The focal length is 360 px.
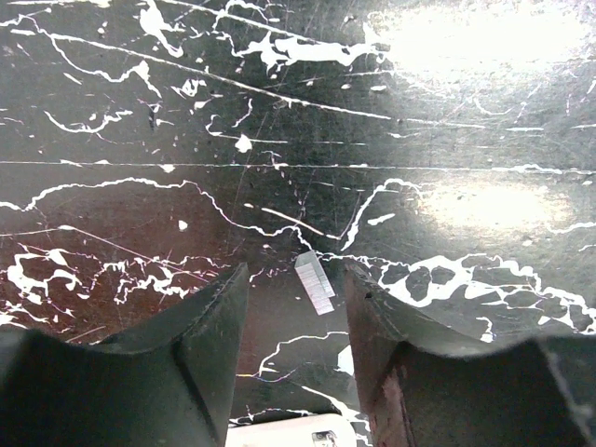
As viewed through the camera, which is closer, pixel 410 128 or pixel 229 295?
pixel 229 295

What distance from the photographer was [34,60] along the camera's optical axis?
14.8 centimetres

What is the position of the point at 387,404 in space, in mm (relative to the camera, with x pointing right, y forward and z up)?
(20, 81, -40)

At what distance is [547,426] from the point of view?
0.117 ft

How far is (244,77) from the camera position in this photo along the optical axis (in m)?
0.140

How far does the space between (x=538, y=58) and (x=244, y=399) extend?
0.208m

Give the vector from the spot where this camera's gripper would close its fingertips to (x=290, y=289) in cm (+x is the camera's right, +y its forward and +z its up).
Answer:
(-0.2, 2.3, -1.0)

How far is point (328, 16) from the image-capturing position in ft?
0.420

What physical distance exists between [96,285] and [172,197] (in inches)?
2.75

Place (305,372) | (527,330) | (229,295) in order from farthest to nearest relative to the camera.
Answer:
(305,372)
(527,330)
(229,295)

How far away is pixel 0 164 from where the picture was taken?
169 mm

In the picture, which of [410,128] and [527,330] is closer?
[410,128]

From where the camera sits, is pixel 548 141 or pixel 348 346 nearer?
pixel 548 141

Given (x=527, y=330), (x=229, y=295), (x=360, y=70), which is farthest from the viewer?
(x=527, y=330)

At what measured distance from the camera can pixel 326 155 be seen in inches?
5.76

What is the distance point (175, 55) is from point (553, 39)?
13.5 cm

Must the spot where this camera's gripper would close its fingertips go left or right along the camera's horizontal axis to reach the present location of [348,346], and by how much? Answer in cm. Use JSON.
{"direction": "right", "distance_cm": 2.6}

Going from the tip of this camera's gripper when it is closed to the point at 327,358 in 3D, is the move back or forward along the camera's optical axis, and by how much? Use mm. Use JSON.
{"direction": "forward", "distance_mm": 35}

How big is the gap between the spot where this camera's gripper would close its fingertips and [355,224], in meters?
0.033

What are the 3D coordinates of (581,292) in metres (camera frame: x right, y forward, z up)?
(0.120, 0.153, -0.028)

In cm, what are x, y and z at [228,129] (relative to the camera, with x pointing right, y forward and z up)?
(-2.9, 14.8, 4.0)

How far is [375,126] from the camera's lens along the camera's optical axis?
0.458 feet

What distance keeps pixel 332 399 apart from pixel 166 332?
5.61 inches

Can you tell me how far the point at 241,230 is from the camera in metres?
0.164

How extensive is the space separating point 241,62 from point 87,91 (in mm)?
68

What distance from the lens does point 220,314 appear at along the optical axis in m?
0.099

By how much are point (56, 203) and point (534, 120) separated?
208 millimetres
